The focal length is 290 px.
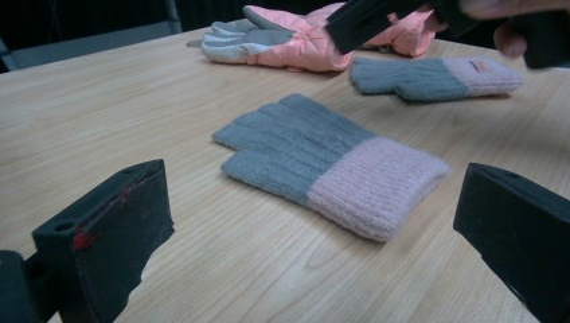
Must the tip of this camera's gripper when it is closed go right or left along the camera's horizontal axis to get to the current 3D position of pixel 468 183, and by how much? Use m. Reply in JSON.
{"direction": "right", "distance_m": 0.043}

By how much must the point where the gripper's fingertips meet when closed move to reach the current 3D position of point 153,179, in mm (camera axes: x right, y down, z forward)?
(-48, -2, -29)

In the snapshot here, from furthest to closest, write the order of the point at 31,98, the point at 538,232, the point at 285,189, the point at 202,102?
the point at 31,98
the point at 202,102
the point at 285,189
the point at 538,232

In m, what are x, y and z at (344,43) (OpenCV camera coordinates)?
(0.040, -0.078, 0.193)

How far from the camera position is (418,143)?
0.744 ft

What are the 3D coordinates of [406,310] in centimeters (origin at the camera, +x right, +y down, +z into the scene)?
(5.3, 6.5, 12.6)

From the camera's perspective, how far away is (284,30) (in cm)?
35.6

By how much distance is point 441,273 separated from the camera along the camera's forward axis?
0.456 feet

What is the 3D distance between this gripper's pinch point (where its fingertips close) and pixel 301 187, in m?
0.061

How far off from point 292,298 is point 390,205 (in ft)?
0.221

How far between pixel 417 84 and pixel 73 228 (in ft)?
0.986

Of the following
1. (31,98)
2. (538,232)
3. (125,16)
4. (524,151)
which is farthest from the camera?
(125,16)

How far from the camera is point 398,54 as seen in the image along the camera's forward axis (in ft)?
1.281

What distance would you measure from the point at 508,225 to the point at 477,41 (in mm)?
521

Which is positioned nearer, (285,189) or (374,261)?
(374,261)

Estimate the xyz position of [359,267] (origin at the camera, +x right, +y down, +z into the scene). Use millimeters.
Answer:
(37, 52, 143)

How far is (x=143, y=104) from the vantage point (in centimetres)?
29.5

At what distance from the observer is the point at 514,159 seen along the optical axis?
0.207m

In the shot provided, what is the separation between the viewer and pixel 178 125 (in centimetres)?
25.9

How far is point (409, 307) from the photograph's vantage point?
127 millimetres

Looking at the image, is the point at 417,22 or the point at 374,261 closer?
the point at 374,261

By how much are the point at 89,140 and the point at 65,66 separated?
0.234 m

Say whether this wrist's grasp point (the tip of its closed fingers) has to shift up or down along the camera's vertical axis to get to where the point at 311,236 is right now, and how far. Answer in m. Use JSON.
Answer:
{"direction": "down", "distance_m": 0.033}

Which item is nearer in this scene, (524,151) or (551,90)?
(524,151)

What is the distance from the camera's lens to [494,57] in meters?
0.381

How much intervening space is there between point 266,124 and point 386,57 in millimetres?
235
